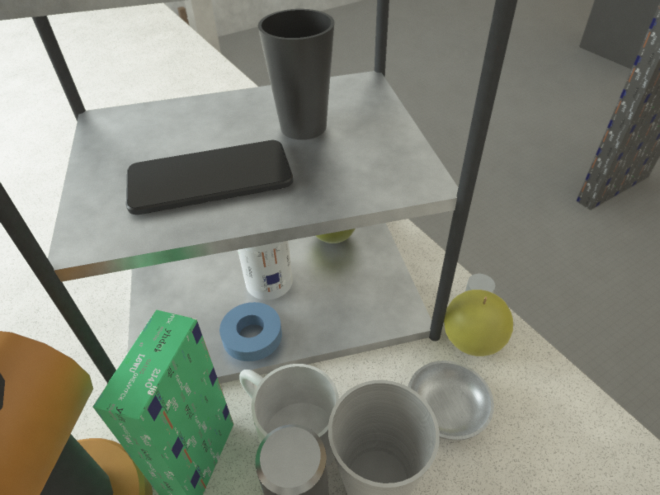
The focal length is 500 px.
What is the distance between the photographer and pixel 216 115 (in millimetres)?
555

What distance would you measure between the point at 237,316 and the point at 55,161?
0.52m

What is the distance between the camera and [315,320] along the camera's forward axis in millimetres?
606

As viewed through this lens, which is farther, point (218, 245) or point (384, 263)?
point (384, 263)

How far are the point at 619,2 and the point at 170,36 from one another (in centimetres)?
214.6

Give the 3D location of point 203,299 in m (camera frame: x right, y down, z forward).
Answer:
(-0.159, 0.065, 0.634)

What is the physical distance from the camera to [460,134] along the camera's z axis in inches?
81.22

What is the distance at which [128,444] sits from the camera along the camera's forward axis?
387 mm

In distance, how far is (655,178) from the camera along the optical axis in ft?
6.01

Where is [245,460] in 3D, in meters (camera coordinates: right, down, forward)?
(-0.085, 0.214, 0.505)

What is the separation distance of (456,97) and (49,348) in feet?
7.20

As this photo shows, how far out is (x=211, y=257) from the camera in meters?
0.68

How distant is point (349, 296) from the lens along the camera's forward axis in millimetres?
631

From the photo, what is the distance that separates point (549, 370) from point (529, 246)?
1117 millimetres

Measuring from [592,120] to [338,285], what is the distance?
1914 mm

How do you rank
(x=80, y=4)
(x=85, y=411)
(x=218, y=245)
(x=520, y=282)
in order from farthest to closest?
(x=520, y=282) → (x=85, y=411) → (x=218, y=245) → (x=80, y=4)

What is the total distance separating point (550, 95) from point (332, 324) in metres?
2.08

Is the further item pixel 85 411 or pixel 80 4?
pixel 85 411

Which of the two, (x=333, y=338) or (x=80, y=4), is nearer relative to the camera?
(x=80, y=4)

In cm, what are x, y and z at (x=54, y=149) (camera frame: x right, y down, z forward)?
(-49.2, -17.5, 90.1)

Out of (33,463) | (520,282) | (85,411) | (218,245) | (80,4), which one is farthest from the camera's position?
(520,282)

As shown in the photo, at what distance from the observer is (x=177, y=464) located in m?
0.41

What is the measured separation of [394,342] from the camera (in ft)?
1.94
